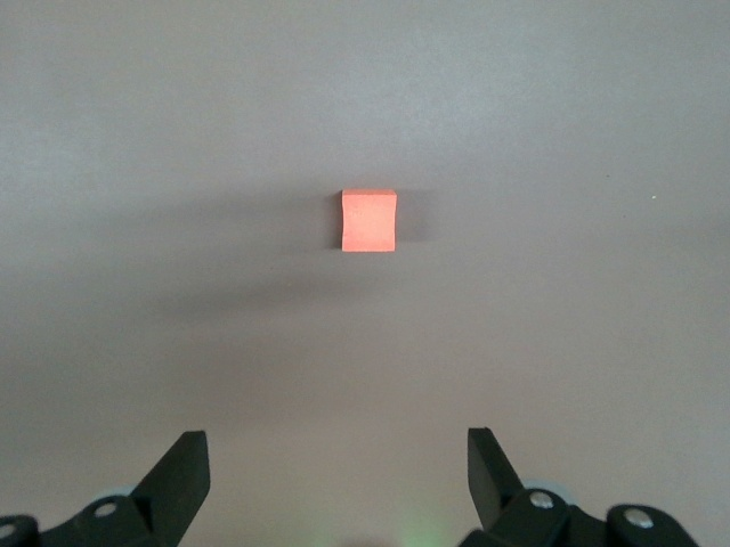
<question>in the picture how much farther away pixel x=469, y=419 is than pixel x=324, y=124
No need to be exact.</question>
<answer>Pixel x=469, y=419 sits 5 inches further back.</answer>
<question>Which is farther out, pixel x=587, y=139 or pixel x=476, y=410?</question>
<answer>I'd go with pixel x=476, y=410.</answer>
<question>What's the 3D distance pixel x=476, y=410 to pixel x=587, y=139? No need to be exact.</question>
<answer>Roughly 15 inches.</answer>
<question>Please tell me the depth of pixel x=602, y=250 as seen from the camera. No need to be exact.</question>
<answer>Roughly 22 inches.</answer>
